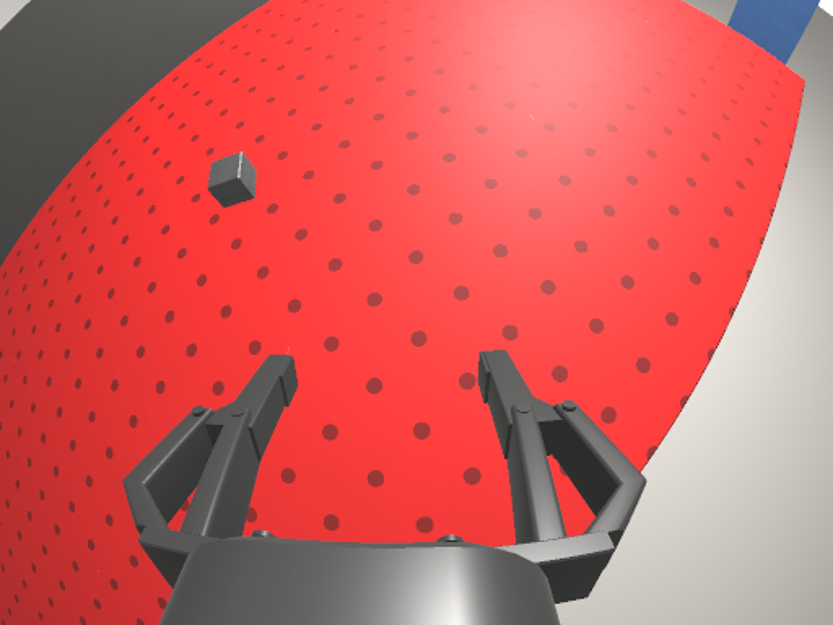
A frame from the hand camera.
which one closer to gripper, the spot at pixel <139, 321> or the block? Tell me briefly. It's the block that's closer.
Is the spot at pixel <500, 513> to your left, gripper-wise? no
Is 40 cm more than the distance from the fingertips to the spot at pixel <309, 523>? yes
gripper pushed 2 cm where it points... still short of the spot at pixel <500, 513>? yes
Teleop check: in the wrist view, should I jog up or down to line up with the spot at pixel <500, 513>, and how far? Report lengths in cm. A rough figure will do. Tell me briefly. Just 16 cm down.
